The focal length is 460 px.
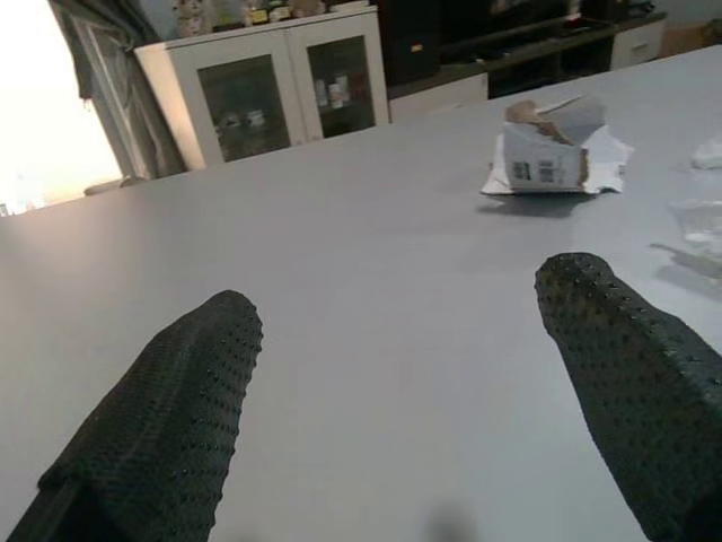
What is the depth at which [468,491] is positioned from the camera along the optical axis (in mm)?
171

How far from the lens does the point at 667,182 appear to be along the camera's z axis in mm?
400

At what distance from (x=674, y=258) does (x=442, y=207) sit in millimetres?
188

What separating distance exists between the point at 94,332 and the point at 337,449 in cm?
21.5

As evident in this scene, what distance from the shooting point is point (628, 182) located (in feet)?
1.353

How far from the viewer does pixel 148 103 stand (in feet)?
4.670

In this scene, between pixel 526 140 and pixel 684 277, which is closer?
pixel 684 277

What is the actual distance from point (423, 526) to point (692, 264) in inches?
9.37

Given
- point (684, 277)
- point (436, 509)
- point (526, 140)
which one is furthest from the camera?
point (526, 140)

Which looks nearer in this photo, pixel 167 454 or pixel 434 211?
pixel 167 454

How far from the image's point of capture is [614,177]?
41.1 centimetres

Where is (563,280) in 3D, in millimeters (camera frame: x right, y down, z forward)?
(39, 2, 92)

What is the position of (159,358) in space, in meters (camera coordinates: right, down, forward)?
(-0.032, 0.014, 0.071)

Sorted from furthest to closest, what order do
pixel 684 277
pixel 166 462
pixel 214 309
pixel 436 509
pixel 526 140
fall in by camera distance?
pixel 526 140, pixel 684 277, pixel 436 509, pixel 214 309, pixel 166 462

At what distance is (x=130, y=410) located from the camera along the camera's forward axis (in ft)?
0.203

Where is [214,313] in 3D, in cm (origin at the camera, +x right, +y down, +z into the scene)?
(-2.8, 0.8, 8.5)

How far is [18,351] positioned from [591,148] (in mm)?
500

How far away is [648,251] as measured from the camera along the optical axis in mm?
305

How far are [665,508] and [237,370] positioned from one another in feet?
0.235

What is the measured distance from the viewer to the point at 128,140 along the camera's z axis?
1508mm

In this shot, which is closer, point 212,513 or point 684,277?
point 212,513

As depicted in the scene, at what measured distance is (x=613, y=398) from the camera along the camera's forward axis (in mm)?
75

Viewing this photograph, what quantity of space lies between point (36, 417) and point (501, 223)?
339 millimetres
